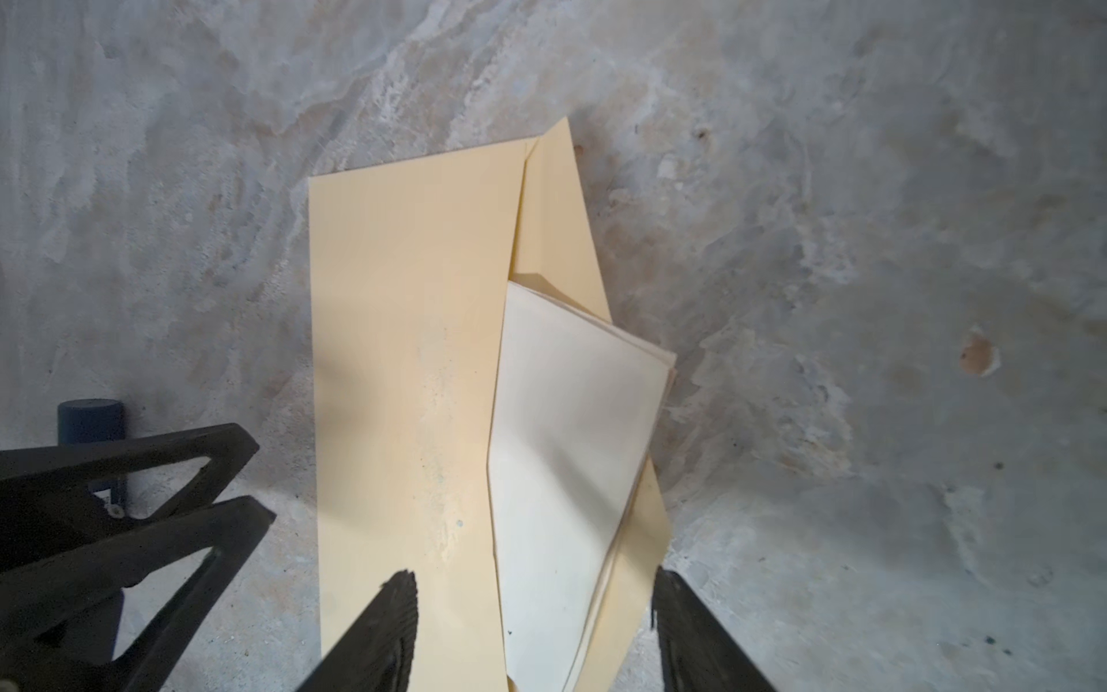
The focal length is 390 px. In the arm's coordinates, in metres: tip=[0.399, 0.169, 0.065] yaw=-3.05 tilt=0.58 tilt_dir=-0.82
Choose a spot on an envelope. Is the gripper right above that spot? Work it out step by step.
Envelope: at (401, 359)
Spot straight below the gripper: (563, 544)
Offset right in the picture ≈ -0.075 m
Offset up in the picture ≈ 0.054 m
Picture right, in the arm's axes = (cos(yaw), sin(yaw)) = (cos(-3.05), sin(-3.05)) = (-0.996, -0.091)
Picture up, in the arm's axes = (-sin(yaw), cos(yaw)) = (0.091, -0.996)
Move = offset right × picture right + offset up × picture up = -0.075 × (-0.996, -0.091) + 0.054 × (0.091, -0.996) = (0.080, -0.047) m
Target = tip + move = (0.399, 0.169) + (0.080, -0.047) = (0.479, 0.122) m
Length of the move = √(0.080² + (-0.047)²) = 0.093 m
Lined up (within 0.02 m)? 0.093 ≥ 0.02, so no
